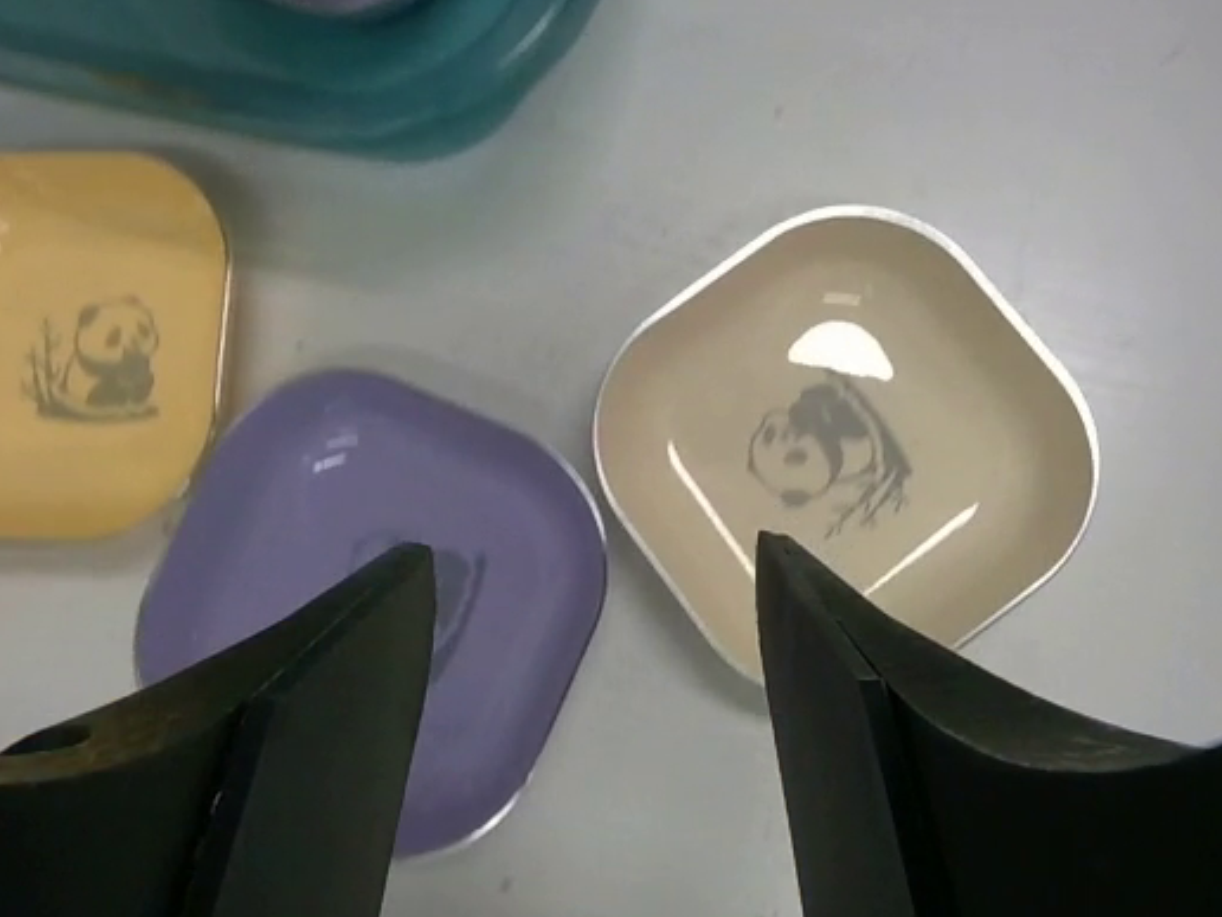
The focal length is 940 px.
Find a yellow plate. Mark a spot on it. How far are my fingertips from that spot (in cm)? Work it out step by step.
Where the fingertips would meet: at (594, 559), depth ≈ 14.9 cm
Yellow plate: at (46, 290), depth ≈ 36.6 cm
Forward = object depth - fingertip depth = 36.6 - 14.9 = 21.7 cm
Right of the fingertips ≈ -22.5 cm
Down from the fingertips ≈ -7.8 cm
Straight-line distance = √(forward² + right² + down²) = √(21.7² + (-22.5)² + (-7.8)²) = 32.2 cm
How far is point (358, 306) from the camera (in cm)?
35.8
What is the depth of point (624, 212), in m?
0.36
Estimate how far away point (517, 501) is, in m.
0.34
